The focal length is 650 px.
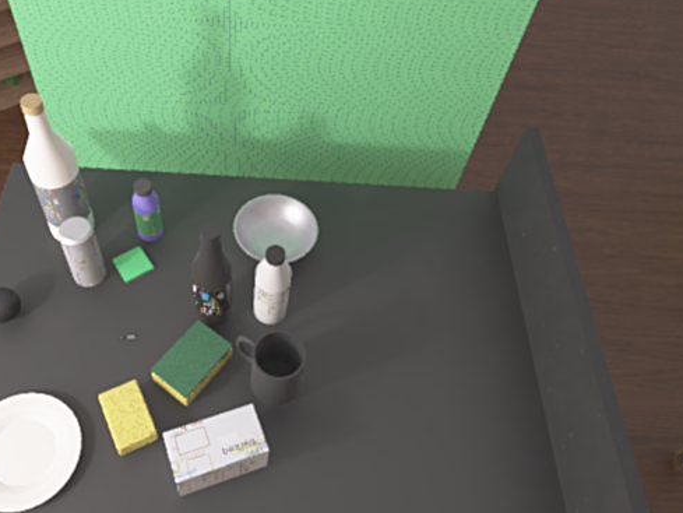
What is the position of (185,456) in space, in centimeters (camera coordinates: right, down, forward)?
(-20.9, 26.7, 85.7)

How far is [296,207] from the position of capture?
116.5 centimetres

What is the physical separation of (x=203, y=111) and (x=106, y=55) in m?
0.235

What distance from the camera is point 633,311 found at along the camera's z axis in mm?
2144

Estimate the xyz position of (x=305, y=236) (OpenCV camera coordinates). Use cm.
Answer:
(-6.6, -3.5, 115.2)

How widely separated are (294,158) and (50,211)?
636 mm

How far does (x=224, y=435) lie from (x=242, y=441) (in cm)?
2.6

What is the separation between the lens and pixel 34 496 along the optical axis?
854 millimetres

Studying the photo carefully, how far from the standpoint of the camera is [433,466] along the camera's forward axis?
978 mm

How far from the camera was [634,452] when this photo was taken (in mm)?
1884

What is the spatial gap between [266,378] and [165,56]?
2.319 feet

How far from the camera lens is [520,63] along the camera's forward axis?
276.4cm

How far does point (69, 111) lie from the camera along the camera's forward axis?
4.455 feet

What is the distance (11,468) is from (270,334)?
40.9 cm

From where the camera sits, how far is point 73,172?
38.46 inches

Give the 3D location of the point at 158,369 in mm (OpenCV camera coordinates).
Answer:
(-275, 171, 957)

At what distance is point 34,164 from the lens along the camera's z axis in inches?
36.72
